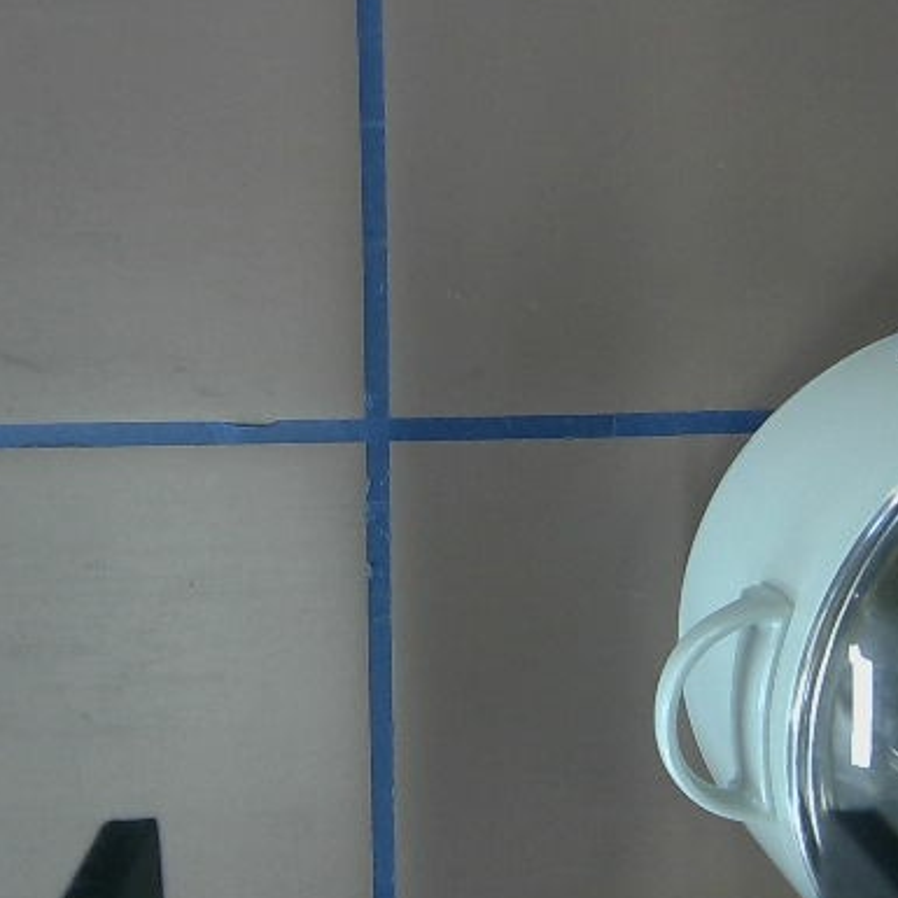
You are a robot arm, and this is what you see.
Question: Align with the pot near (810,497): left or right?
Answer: right

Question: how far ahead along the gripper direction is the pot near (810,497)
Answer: about 18.9 cm

